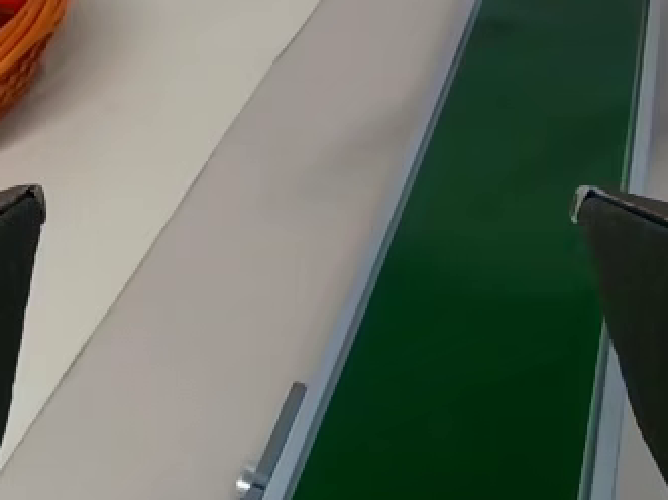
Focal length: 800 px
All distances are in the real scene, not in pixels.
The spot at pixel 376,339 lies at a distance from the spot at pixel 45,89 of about 0.301 m.
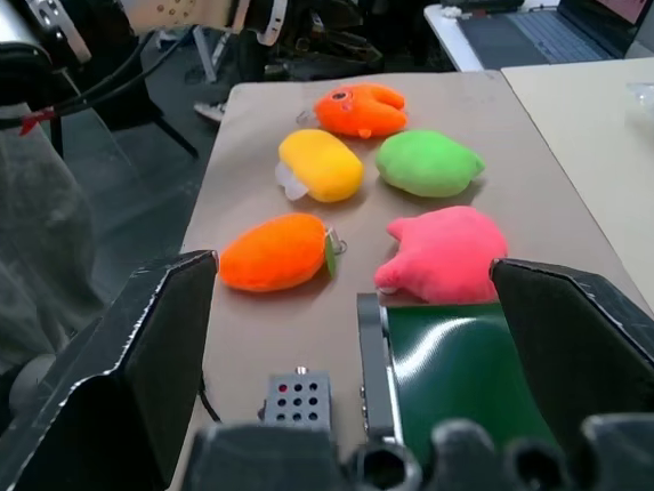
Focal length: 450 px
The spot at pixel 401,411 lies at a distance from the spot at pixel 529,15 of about 1.174 m.
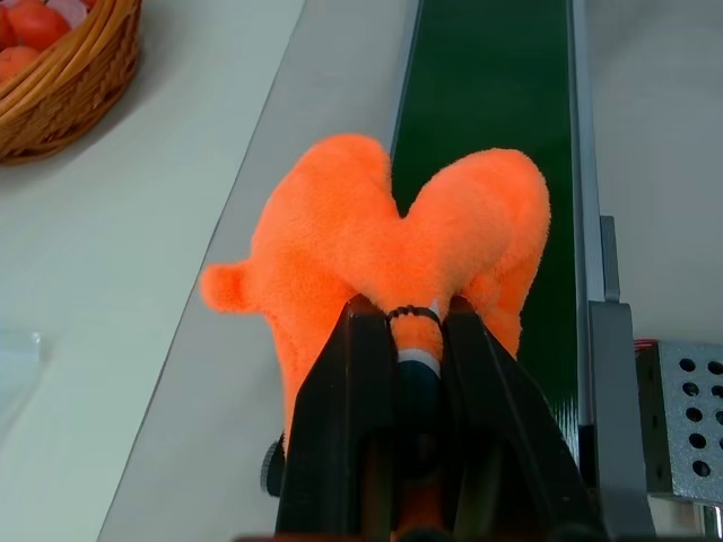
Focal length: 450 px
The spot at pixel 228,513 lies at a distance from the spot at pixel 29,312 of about 0.197 m.
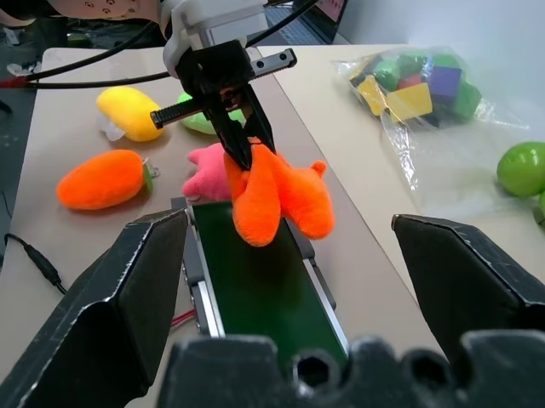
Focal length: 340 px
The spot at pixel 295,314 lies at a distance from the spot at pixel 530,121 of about 0.586 m.
